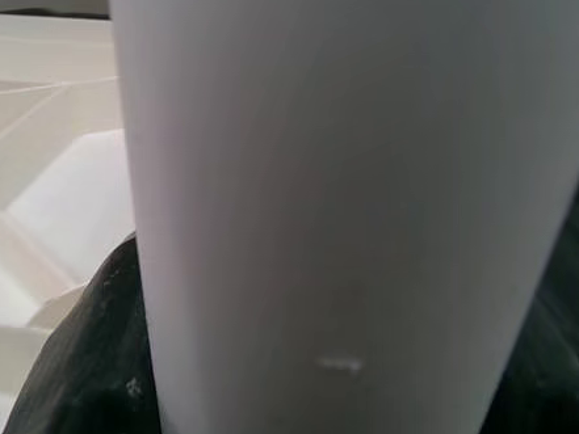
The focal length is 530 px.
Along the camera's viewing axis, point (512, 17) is 4.8 cm out.
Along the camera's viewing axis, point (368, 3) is 4.5 cm out.
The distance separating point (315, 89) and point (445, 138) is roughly 1.3 cm.
